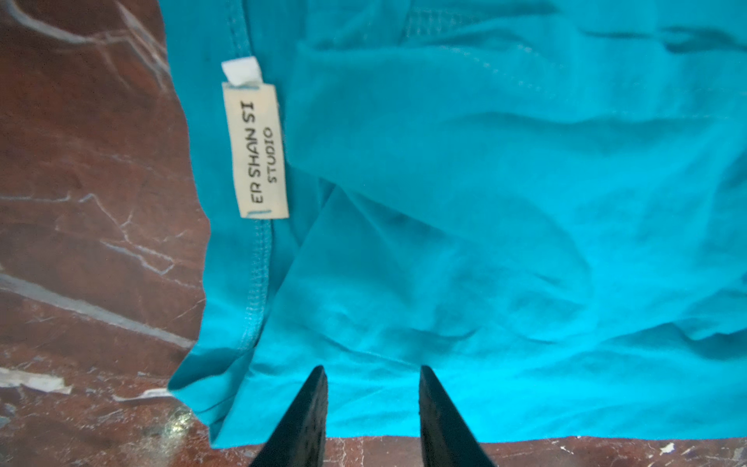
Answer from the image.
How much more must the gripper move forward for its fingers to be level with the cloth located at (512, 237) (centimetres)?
Looks like 1.7 cm.
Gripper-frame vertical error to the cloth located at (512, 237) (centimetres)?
Move 4.7 cm up.
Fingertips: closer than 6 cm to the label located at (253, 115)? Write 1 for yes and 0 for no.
0
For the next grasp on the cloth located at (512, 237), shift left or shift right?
I'm going with right.
